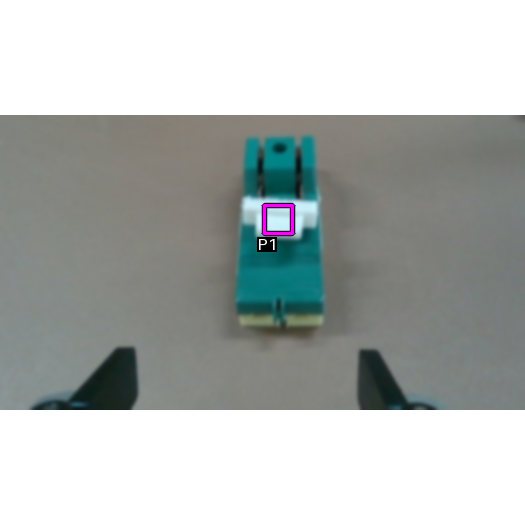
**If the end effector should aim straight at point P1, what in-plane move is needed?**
Right by 1.4cm, up by 6.3cm

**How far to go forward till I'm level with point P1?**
3.1cm

